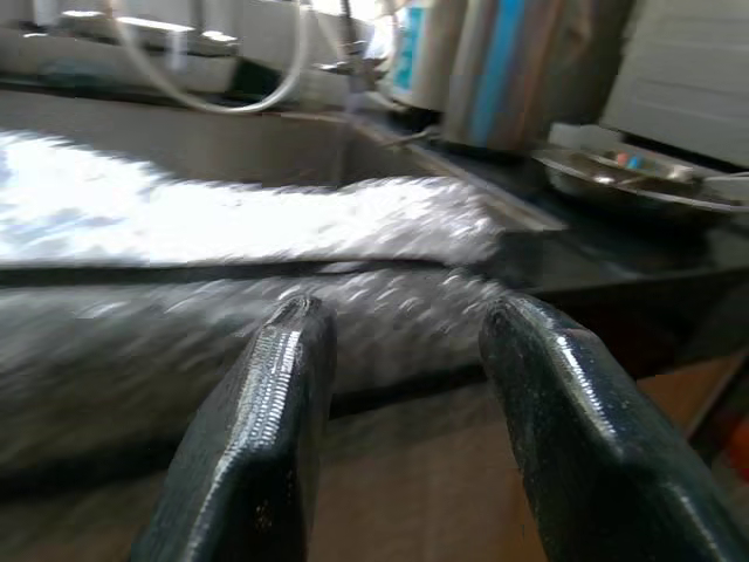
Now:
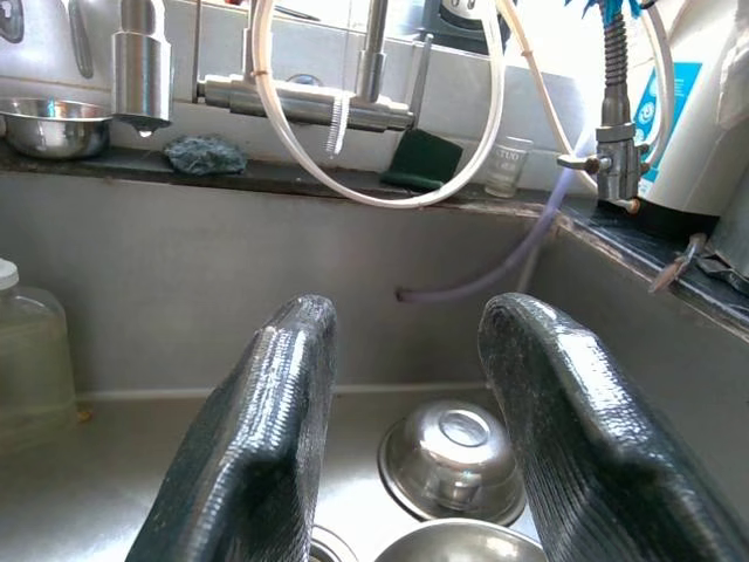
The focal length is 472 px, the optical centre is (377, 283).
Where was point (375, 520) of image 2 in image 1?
hidden
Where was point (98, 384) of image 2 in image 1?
hidden
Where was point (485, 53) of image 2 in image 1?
[287, 1]
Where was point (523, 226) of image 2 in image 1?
[330, 128]
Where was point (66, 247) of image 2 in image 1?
out of view
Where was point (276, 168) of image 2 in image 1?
[134, 85]
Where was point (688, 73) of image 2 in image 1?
[416, 14]
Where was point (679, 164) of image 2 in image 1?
[420, 76]
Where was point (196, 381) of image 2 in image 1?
hidden
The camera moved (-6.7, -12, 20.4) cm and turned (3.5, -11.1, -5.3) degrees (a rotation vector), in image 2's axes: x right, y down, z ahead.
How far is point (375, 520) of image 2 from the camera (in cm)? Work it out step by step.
In image 1: hidden, so can't triangulate
Depth by eye ≈ 38.8 cm
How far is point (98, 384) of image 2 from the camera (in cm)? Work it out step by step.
In image 1: hidden, so can't triangulate
Depth by eye ≈ 44.3 cm
